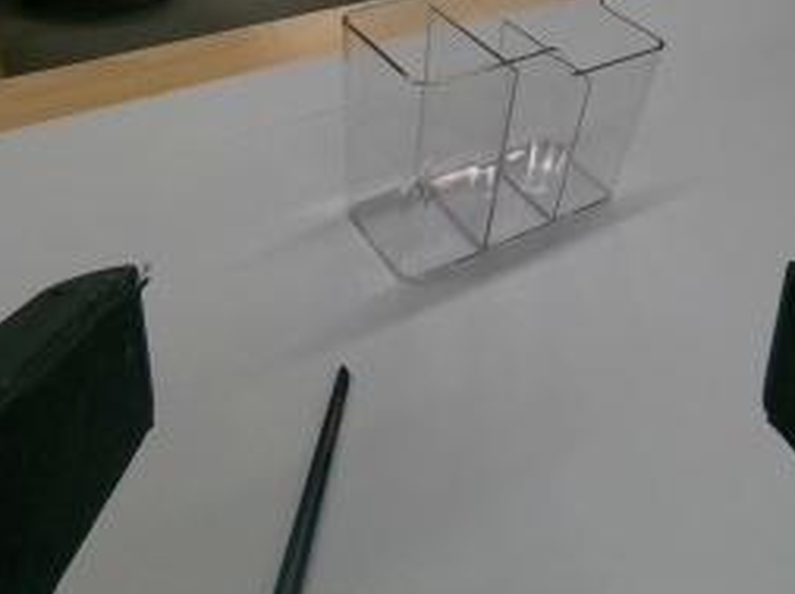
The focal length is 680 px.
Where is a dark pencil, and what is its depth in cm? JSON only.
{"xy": [296, 564], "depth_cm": 21.4}
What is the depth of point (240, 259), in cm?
31.1
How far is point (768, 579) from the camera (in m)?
0.216
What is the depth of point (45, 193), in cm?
34.0
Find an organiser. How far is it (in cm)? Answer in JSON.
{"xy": [501, 70], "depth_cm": 24.3}
